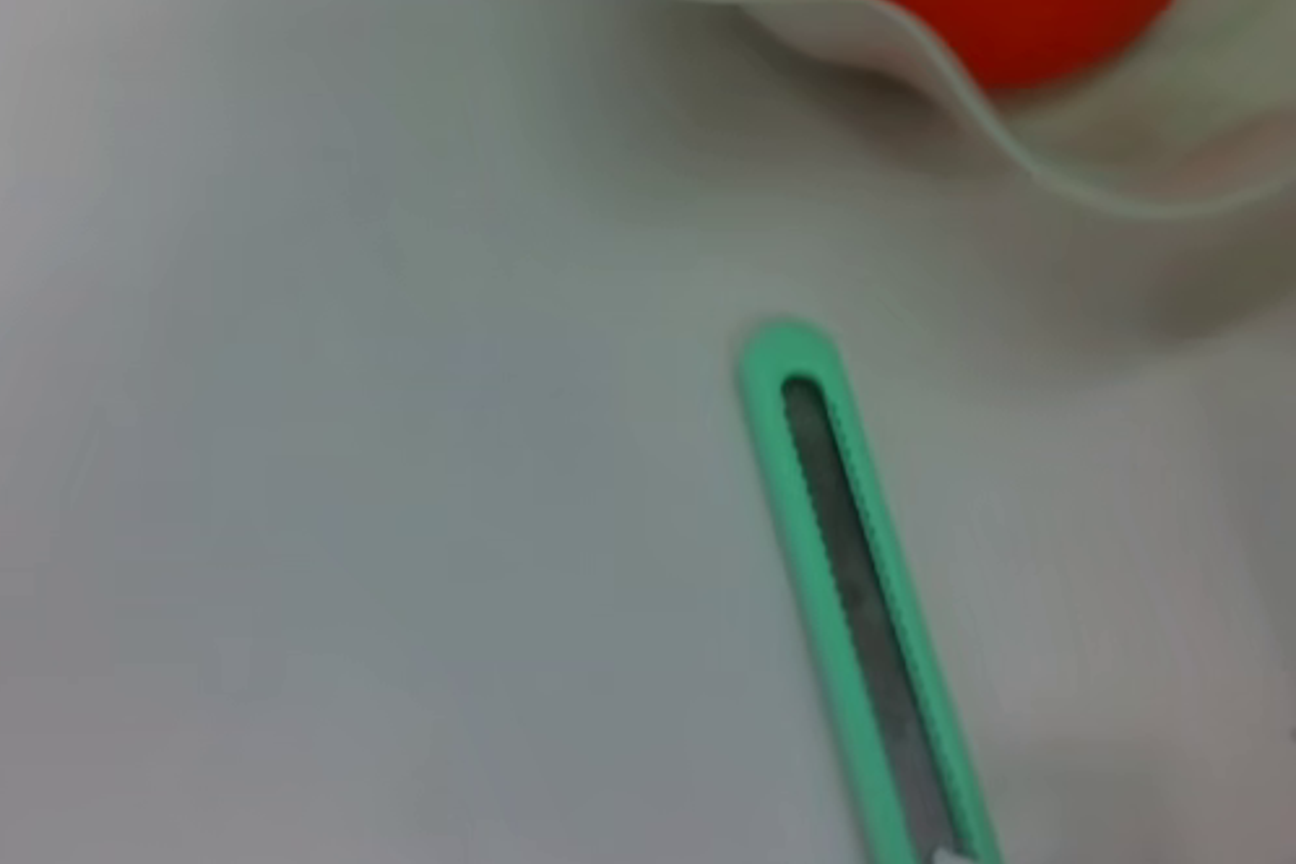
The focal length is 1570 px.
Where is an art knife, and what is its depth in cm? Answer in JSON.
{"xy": [865, 641], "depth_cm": 21.5}
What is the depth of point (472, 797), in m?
0.207
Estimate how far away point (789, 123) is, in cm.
26.5
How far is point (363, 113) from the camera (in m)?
0.261
